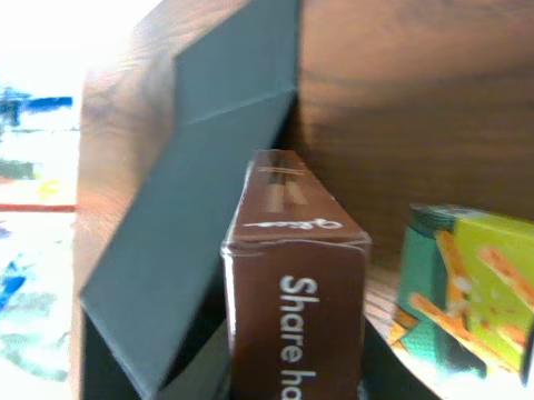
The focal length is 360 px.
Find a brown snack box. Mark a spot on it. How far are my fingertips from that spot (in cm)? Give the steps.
Where the fingertips would meet: at (289, 330), depth ≈ 9.5 cm
Brown snack box: at (297, 245), depth ≈ 5.8 cm
Ahead = object depth − fingertip depth = 5.8 − 9.5 = -3.7 cm
Right of the fingertips ≈ 0.1 cm
Down from the fingertips ≈ -2.7 cm
Distance = √(ahead² + right² + down²) = √((-3.7)² + 0.1² + (-2.7)²) = 4.6 cm
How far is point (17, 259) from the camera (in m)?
1.03
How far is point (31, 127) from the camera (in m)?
0.98
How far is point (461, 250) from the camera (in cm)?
10.9
